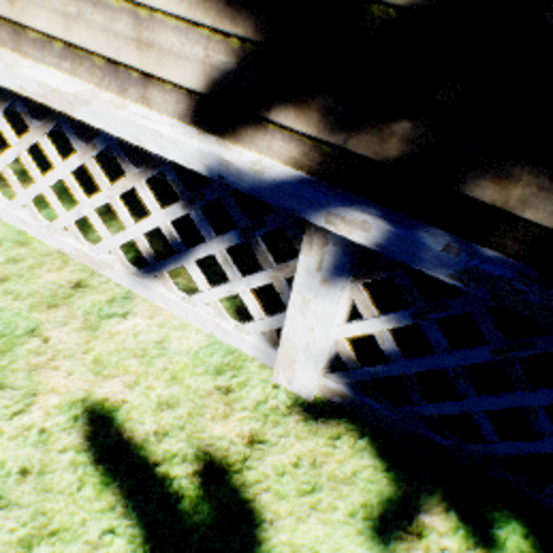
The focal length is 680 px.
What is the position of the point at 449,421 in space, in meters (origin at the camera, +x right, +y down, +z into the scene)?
(0.74, 0.64, 3.13)

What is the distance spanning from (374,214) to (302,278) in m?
0.51

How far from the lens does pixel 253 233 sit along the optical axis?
2.84 meters

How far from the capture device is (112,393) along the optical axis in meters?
2.92

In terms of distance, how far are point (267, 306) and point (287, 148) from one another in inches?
48.5

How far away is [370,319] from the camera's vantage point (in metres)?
2.77

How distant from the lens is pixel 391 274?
2.60 metres

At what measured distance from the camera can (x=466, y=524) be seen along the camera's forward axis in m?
2.75

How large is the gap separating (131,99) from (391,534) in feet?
6.45

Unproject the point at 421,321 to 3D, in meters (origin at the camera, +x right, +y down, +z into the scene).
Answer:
(0.53, 0.17, 2.65)

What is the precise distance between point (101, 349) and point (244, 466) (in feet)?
2.88

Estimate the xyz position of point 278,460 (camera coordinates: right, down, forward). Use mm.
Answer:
(-5, 754, 2816)

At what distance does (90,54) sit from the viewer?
8.73 ft

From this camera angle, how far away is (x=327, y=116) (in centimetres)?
229

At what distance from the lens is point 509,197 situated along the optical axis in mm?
2141

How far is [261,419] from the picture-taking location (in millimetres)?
2957
